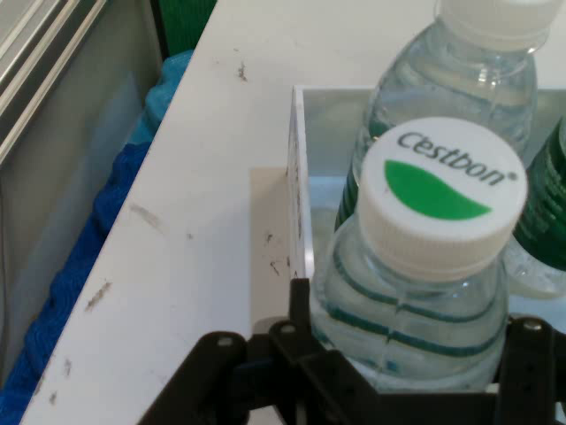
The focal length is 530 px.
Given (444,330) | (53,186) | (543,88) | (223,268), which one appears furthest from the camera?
(53,186)

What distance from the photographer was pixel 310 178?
12.85 inches

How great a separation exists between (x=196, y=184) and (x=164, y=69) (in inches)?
14.25

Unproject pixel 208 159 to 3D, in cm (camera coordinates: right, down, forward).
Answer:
(-4.8, -3.3, 34.0)

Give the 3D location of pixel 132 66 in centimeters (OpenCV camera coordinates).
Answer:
(-20.6, -19.7, 73.2)

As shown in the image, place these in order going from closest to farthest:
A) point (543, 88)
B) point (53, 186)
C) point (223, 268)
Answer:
point (543, 88) → point (223, 268) → point (53, 186)

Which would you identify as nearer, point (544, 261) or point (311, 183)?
point (544, 261)

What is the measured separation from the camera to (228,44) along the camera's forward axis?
0.39m

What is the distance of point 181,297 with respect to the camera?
29.3 cm

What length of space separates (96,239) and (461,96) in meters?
0.48

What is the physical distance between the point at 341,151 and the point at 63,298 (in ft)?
1.12

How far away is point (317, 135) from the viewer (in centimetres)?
29.3

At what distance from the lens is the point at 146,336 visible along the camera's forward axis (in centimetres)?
28.1

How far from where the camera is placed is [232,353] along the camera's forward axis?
12.8cm

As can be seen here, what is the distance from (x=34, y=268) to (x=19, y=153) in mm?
157

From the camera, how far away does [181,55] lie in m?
0.65

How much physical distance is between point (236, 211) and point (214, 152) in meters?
0.05

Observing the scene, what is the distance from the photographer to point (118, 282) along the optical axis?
29.6 centimetres

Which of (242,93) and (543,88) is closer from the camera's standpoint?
(543,88)

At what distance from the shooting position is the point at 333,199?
32.2 cm

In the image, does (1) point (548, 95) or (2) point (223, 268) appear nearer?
(1) point (548, 95)

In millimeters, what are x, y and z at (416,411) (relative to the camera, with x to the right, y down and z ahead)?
(26, 39, 105)

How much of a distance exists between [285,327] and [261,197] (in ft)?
0.63
